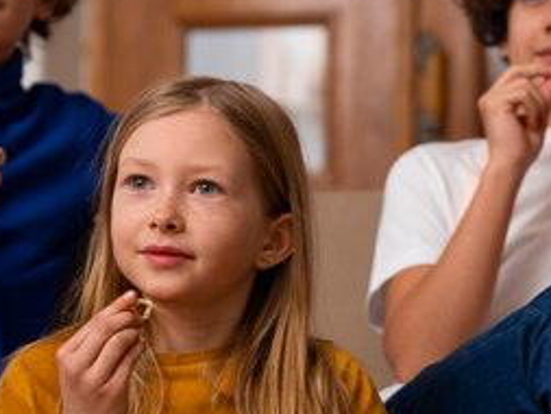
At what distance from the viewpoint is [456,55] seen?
12.1 ft

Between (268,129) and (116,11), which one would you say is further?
(116,11)

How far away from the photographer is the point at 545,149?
227 cm

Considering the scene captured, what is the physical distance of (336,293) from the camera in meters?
2.39

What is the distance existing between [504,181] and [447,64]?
5.46ft

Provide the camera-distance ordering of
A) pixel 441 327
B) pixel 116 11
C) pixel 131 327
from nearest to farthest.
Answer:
pixel 131 327 → pixel 441 327 → pixel 116 11

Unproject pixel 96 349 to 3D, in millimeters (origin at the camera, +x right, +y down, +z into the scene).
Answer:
(-145, 116, 1424)

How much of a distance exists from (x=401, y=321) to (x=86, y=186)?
16.5 inches

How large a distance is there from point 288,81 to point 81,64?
0.47 metres

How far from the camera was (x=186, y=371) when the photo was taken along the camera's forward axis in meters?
1.59

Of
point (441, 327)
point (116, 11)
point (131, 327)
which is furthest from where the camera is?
point (116, 11)

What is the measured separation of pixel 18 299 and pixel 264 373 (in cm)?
55

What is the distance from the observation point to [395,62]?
3732 mm

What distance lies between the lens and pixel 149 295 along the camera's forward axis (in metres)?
1.57

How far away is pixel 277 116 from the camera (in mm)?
1659

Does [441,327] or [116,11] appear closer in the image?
[441,327]

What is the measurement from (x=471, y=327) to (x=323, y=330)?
0.40 meters

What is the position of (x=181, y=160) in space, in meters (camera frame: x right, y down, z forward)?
(-0.08, -0.04, 1.57)

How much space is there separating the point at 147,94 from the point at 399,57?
210cm

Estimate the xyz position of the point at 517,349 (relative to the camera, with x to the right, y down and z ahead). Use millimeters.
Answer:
(226, 133, 1619)

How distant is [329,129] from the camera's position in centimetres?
376

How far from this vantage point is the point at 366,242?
7.95 feet

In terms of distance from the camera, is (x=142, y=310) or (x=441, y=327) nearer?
(x=142, y=310)
